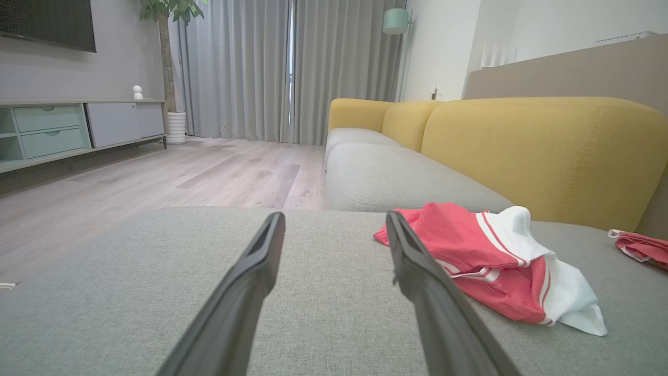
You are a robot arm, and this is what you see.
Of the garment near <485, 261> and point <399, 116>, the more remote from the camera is point <399, 116>.
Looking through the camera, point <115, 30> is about 2.3m away.
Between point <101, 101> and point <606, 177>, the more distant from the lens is point <101, 101>.
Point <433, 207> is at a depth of 0.3m.
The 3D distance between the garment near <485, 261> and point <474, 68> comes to 2.0m.
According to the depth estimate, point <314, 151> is 3.3m from the camera.
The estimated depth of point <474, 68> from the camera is 1.8m.
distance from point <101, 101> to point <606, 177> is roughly 2.8m
